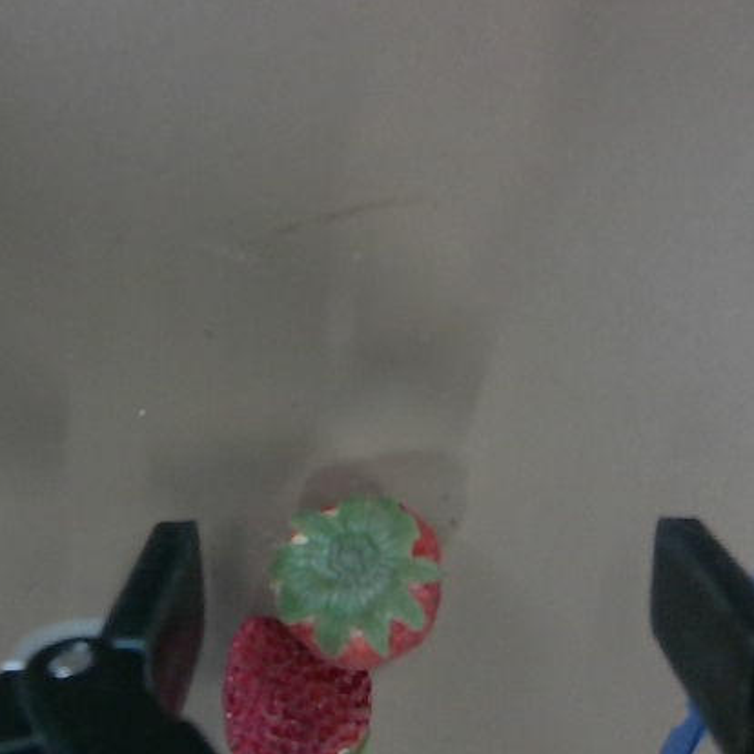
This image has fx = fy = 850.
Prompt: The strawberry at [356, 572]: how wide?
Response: Measured across, the strawberry at [356, 572] comes to 0.030 meters.

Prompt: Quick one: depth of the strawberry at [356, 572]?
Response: The image puts the strawberry at [356, 572] at a depth of 0.151 meters.

